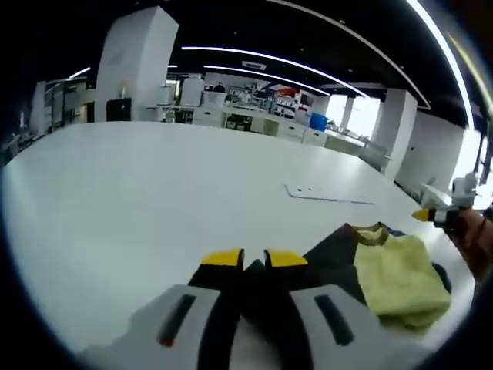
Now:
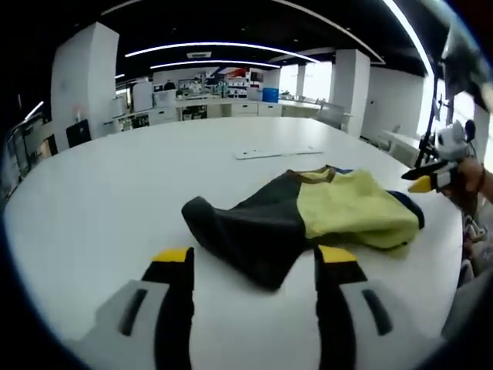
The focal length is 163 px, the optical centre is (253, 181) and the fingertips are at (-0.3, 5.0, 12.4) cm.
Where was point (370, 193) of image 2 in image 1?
[419, 267]
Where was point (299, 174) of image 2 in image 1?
[356, 231]
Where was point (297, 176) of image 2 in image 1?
[354, 234]
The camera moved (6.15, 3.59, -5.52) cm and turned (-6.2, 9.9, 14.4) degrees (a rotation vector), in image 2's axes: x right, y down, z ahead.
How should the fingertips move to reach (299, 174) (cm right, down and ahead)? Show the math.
Match in image 1: (356, 231)
Lens distortion: too large to triangulate
Estimated depth ≈ 34.0 cm
Right of the camera ≈ 9.9 cm
Down from the camera ≈ -1.5 cm
Offset = (right, down, depth) − fingertips = (9.9, -1.5, 34.0) − (-0.3, 5.0, 12.4) = (10.2, -6.5, 21.6) cm
Between the fingers? no
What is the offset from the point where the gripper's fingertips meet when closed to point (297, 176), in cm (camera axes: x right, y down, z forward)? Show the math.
Match in image 1: (354, 234)
Lens distortion: too large to triangulate
Estimated depth ≈ 33.4 cm
Right of the camera ≈ 9.4 cm
Down from the camera ≈ -1.0 cm
Offset = (right, down, depth) − fingertips = (9.4, -1.0, 33.4) − (-0.3, 5.0, 12.4) = (9.7, -6.0, 21.0) cm
Between the fingers? no
